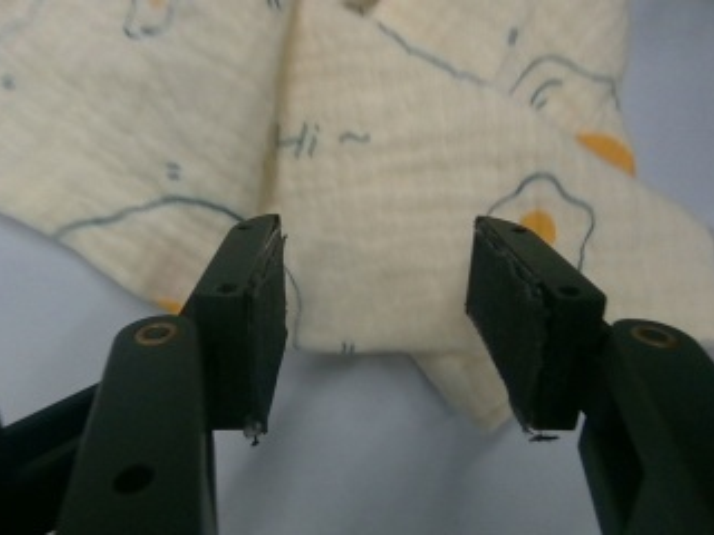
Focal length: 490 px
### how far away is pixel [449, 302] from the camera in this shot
Roughly 0.124 metres.

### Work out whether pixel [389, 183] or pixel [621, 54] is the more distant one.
Pixel [621, 54] is the more distant one.

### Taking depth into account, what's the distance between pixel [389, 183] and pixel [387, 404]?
Straight line: 0.059 metres.

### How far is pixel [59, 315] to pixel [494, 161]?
~0.124 metres

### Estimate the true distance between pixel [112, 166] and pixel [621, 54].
That's roughly 0.164 metres.

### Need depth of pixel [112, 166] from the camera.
Maybe 0.143 metres.

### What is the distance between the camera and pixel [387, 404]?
It's about 0.132 metres away.

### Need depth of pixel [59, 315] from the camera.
About 0.133 metres from the camera.

